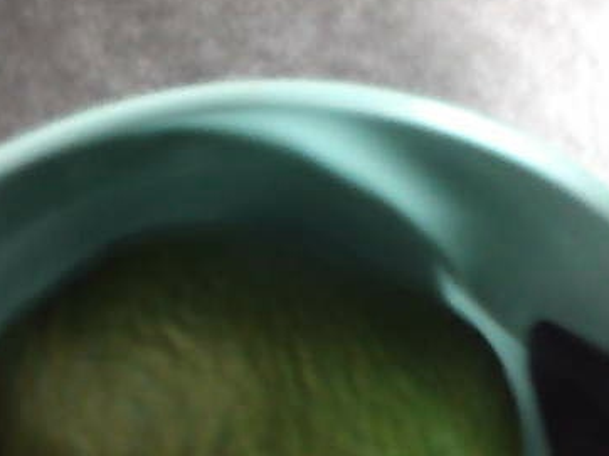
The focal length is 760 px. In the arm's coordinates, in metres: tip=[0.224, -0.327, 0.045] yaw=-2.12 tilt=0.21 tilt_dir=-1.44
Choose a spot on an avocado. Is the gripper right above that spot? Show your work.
Avocado: pixel (249, 406)
Where the gripper would land: (294, 347)
Gap right in the image ≈ -0.010 m
Gap up in the image ≈ 0.007 m (measured parallel to the ground, though from here the point appears below the landing spot)
Image right, in the arm's axes = (cos(yaw), sin(yaw)) = (cos(-2.12), sin(-2.12)) = (-0.522, -0.853)
Image up, in the arm's axes = (-sin(yaw), cos(yaw)) = (0.853, -0.522)
Move = gap right × image right + gap up × image up = -0.010 × (-0.522, -0.853) + 0.007 × (0.853, -0.522) = (0.011, 0.005) m
Goal = tip + move = (0.224, -0.327) + (0.011, 0.005) = (0.235, -0.322) m
Length of the move = √(0.011² + 0.005²) = 0.012 m
Lined up (within 0.02 m)? 0.012 < 0.02, so yes
